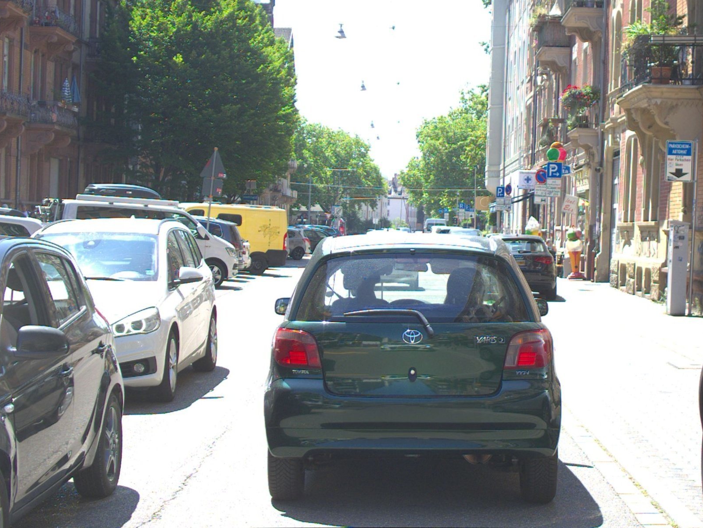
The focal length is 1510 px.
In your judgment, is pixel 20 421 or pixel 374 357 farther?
pixel 374 357

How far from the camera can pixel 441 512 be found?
8.11 meters

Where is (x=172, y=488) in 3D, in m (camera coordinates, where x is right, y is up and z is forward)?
(-1.06, -1.32, 8.95)

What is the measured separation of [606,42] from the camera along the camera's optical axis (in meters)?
46.8

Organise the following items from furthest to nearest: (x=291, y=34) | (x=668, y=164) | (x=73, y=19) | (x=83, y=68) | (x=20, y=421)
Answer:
1. (x=291, y=34)
2. (x=83, y=68)
3. (x=73, y=19)
4. (x=668, y=164)
5. (x=20, y=421)

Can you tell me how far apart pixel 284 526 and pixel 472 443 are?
41.4 inches

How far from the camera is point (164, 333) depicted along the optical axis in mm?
13003

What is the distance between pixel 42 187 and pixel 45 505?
50.5 meters

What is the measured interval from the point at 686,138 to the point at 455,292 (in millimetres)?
22887

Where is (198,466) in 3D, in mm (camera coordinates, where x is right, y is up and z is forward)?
(-990, -1300, 9755)

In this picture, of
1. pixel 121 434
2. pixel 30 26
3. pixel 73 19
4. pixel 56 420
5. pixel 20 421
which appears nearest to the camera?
pixel 20 421

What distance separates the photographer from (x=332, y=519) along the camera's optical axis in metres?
7.91

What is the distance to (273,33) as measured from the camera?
65333 mm

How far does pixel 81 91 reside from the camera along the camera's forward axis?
57.4 m

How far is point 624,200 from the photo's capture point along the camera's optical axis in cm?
4307

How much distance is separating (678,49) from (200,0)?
3617 cm

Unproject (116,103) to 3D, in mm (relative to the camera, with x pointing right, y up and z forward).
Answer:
(-10914, 7398, 70090)

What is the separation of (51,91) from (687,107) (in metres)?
34.9

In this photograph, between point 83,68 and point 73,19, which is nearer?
point 73,19

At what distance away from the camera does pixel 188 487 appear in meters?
8.94

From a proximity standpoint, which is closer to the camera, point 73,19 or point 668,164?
point 668,164

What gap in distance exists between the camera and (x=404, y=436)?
7771 mm

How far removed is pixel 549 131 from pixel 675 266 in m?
36.0
